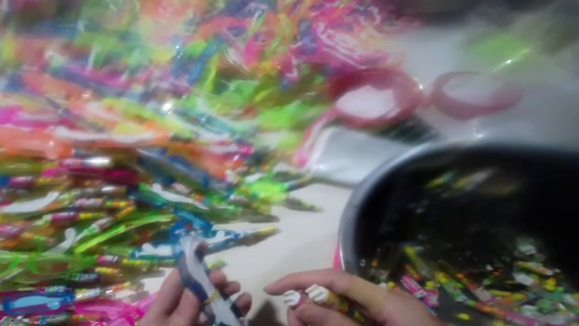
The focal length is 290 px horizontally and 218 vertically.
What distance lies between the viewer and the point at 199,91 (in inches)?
21.39

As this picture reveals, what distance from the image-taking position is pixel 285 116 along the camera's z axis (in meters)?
0.535

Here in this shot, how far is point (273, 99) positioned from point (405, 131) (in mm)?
225

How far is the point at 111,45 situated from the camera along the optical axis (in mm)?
588

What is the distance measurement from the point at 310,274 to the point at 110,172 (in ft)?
0.871

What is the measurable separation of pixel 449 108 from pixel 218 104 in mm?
403

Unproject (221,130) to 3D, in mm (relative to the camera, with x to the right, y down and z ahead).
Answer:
(-108, -68, 465)

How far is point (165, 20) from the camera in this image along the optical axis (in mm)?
802

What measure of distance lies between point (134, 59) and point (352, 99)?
1.449ft

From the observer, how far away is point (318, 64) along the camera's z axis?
57.5 cm

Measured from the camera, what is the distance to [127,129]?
1.093ft

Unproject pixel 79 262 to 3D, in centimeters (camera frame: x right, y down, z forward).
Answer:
(-22.0, 13.8, 25.8)

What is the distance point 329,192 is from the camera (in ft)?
1.466

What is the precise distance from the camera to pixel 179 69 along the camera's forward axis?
582 mm

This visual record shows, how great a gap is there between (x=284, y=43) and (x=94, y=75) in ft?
1.247

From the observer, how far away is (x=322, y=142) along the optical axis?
484mm

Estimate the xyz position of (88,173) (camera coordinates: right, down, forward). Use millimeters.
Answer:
(-224, 13, 292)
